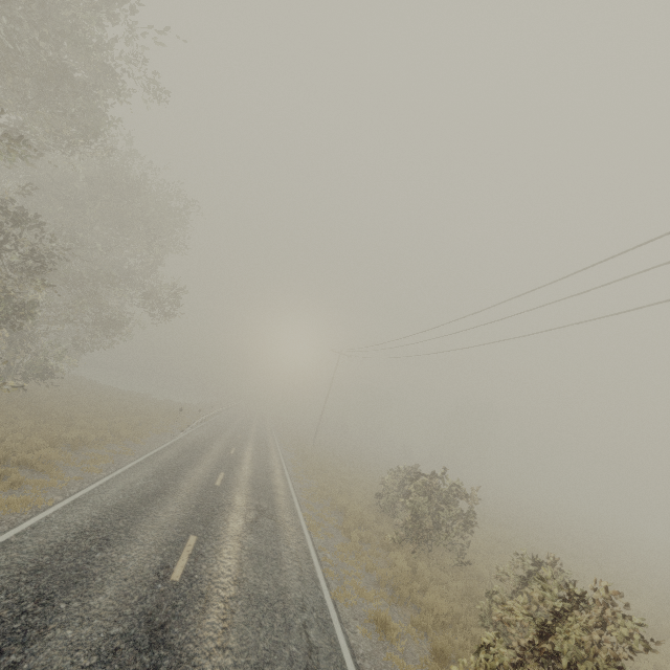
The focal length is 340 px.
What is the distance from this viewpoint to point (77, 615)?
5.46m

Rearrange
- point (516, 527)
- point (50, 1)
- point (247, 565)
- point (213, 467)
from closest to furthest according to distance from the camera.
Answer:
point (247, 565), point (50, 1), point (213, 467), point (516, 527)

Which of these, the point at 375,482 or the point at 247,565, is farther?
the point at 375,482

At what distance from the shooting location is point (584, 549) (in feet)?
82.1

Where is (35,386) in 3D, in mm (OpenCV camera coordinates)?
(-22649, 3913, 25297)

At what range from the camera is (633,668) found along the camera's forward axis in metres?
9.24

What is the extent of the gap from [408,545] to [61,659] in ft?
38.0

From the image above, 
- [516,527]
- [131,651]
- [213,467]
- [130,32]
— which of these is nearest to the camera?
[131,651]

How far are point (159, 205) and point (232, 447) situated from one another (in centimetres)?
1982

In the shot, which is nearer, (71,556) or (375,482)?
(71,556)

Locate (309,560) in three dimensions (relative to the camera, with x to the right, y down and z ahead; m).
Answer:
(-0.77, 6.74, 10.01)

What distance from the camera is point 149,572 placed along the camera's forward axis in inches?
279

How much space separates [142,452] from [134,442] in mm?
2050

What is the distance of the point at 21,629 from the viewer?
4930 mm

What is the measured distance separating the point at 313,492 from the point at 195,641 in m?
13.8

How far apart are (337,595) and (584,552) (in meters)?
23.4

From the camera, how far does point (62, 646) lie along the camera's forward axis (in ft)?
15.9

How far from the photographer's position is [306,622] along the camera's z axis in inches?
278

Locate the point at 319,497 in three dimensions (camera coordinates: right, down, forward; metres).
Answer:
(-0.82, 8.78, 18.08)
